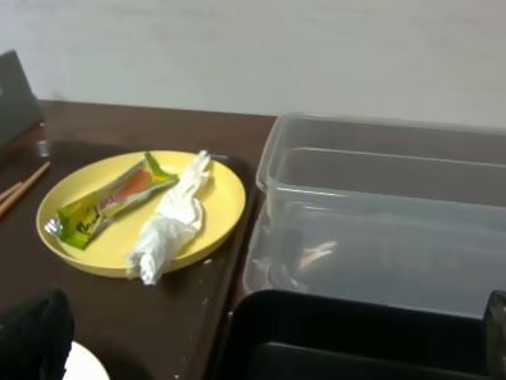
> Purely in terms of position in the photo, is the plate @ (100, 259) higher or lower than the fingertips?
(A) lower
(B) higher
B
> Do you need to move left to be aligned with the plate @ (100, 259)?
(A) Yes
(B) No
A
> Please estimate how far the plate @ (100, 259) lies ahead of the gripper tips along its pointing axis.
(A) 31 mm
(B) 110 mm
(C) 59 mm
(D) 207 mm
D
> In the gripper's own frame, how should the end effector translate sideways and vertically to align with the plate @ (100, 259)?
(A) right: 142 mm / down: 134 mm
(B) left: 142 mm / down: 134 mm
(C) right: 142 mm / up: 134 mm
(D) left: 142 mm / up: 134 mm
B
